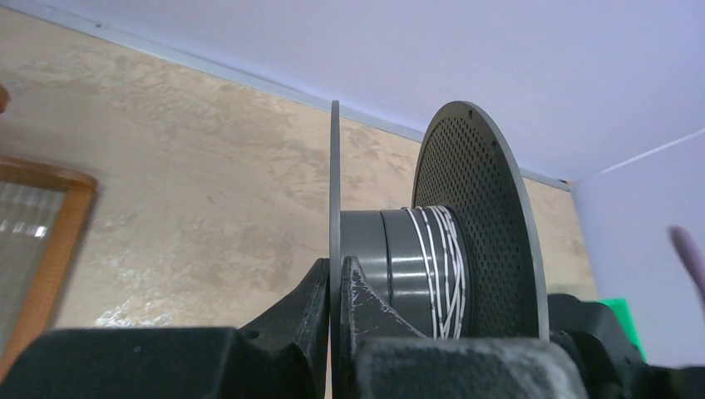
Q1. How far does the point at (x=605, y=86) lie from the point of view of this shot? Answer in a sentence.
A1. The depth of the point at (x=605, y=86) is 59.8 centimeters.

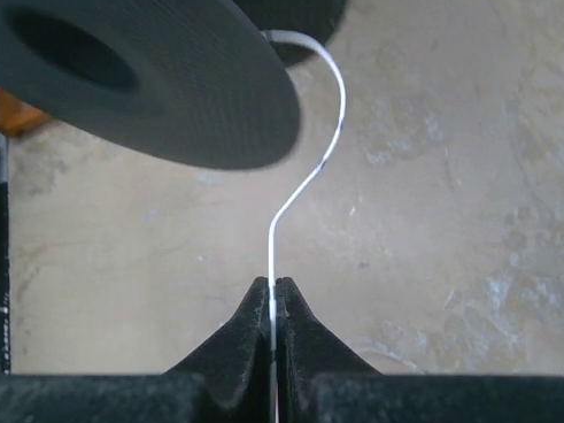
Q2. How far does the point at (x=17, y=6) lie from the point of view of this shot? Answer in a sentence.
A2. The depth of the point at (x=17, y=6) is 16.7 centimeters.

